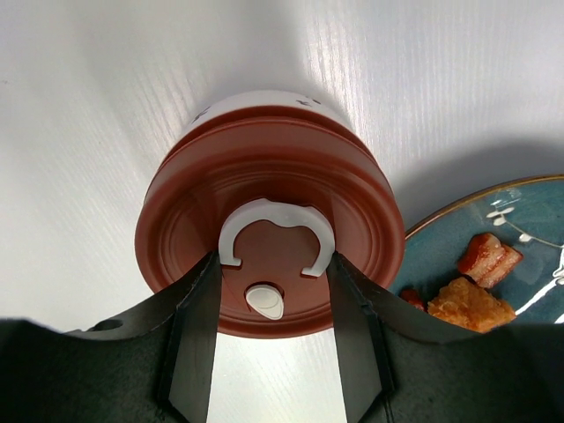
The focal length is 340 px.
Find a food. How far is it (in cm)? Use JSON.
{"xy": [488, 260], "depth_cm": 22.1}
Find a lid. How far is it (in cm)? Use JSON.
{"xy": [275, 152], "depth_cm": 11.7}
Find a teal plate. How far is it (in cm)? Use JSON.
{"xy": [522, 211], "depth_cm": 20.7}
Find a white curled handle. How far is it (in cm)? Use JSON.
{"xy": [285, 215], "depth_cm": 12.8}
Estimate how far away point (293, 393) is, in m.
0.331
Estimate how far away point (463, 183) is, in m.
0.211
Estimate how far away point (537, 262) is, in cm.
23.9
